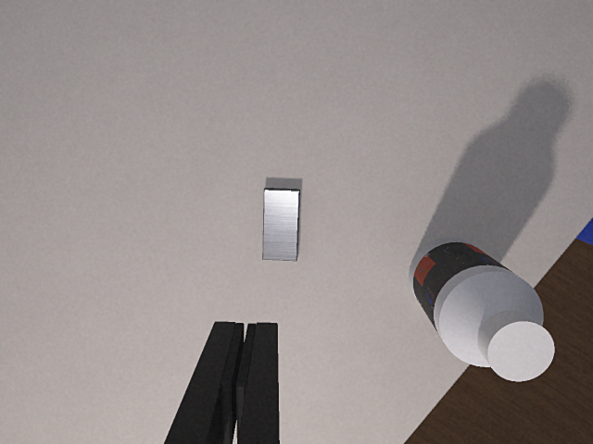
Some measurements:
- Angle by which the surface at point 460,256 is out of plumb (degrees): 0 degrees
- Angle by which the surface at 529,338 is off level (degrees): 0 degrees
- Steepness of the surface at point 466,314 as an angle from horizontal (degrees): 57 degrees
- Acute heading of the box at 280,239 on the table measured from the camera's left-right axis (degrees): 88 degrees
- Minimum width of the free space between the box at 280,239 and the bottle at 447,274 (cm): 8.0 cm
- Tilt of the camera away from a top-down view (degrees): 11 degrees
